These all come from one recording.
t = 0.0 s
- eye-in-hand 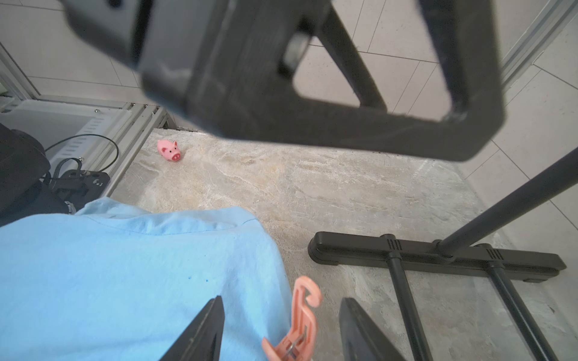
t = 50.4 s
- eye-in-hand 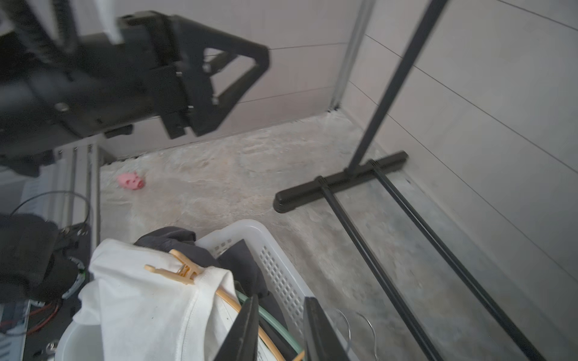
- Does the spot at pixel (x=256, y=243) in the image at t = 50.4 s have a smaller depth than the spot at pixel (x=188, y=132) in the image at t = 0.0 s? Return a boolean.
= true
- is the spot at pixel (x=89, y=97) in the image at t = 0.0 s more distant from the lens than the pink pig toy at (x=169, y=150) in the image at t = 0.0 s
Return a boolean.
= true
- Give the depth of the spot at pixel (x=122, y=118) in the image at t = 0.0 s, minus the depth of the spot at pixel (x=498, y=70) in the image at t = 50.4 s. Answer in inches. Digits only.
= 4.8
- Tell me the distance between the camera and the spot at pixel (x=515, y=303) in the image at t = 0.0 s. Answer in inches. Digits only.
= 10.8
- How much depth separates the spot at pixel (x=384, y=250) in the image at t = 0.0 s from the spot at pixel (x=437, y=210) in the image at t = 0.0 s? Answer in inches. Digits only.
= 4.3
